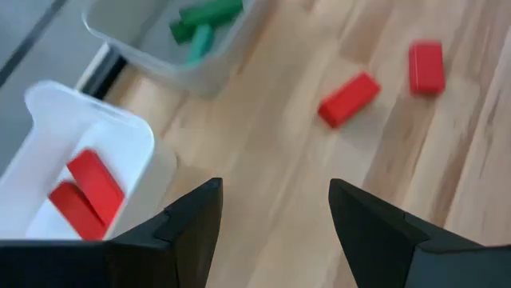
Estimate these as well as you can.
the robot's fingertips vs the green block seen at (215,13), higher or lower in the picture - Lower
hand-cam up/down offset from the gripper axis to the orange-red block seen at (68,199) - Down by 3.6 inches
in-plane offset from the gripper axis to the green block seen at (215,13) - Left by 2.4 inches, up by 3.9 inches
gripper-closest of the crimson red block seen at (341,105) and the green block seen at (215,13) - The crimson red block
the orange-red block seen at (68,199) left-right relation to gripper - Left
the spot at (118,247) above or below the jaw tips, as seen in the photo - Below
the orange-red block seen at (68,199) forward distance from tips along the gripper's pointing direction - 5.6 inches
